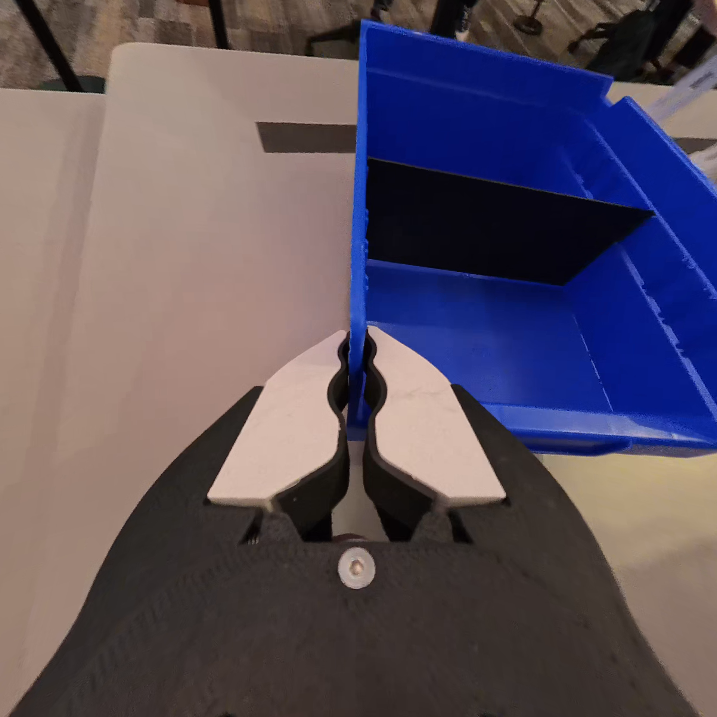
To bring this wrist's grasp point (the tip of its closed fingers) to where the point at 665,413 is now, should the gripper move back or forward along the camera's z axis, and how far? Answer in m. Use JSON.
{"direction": "forward", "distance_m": 0.036}

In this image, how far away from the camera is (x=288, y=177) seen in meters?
0.289

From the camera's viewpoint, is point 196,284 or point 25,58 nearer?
point 196,284

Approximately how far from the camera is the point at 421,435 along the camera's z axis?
0.077 meters

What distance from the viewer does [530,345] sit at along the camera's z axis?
0.735ft

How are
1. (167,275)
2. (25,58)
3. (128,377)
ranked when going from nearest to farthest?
(128,377) < (167,275) < (25,58)

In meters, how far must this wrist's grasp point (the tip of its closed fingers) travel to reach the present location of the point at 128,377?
0.160

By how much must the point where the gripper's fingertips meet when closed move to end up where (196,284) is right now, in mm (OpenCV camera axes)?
(-123, -46, 87)

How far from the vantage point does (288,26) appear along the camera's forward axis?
180.7cm

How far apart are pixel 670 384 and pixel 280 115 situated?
1.355 feet

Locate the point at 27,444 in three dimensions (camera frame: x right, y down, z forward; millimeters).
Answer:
(-194, 51, 177)

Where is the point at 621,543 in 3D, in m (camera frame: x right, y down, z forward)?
(0.176, 0.123, 0.200)

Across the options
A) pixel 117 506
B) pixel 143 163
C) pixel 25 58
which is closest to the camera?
pixel 117 506

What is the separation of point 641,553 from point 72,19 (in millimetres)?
2766

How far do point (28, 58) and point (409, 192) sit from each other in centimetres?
226.8

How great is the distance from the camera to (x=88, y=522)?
0.532ft

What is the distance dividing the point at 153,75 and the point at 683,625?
2.096 feet

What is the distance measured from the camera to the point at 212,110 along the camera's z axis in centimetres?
31.0

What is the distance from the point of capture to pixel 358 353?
0.110 metres

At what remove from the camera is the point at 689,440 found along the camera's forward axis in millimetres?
141

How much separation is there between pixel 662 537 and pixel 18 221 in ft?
1.885

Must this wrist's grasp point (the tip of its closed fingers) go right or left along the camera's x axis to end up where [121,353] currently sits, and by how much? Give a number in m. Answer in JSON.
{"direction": "left", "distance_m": 0.158}

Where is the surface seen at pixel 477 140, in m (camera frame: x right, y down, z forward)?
(0.110, -0.201, 0.278)

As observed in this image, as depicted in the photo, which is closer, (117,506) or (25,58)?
(117,506)

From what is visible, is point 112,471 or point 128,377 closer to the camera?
point 112,471

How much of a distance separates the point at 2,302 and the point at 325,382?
319 millimetres

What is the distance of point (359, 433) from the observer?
13.6 centimetres
